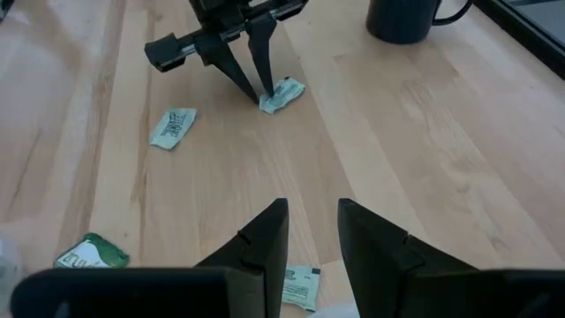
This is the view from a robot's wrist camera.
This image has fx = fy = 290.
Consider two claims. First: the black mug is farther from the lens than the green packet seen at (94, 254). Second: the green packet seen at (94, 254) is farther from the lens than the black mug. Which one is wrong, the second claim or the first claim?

the second claim

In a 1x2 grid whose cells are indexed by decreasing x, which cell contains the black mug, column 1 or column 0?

column 0

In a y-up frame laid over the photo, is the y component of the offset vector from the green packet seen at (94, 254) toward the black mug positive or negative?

positive

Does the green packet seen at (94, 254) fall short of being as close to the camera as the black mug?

no

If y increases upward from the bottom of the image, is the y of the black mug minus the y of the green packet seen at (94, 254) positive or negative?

positive

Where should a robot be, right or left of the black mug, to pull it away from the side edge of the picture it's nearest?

left

